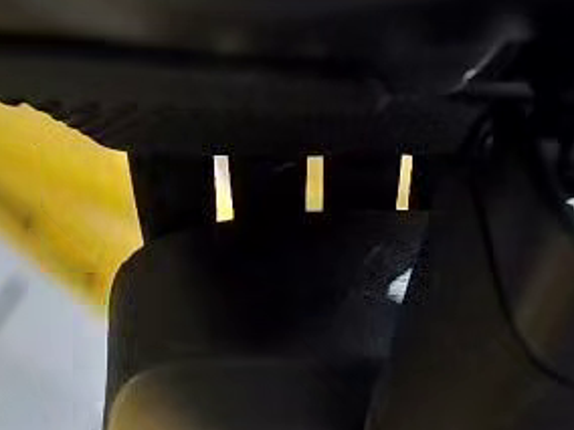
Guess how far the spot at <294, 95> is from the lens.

65 millimeters

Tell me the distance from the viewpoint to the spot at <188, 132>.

75 millimeters

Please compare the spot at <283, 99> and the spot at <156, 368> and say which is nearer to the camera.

the spot at <283, 99>

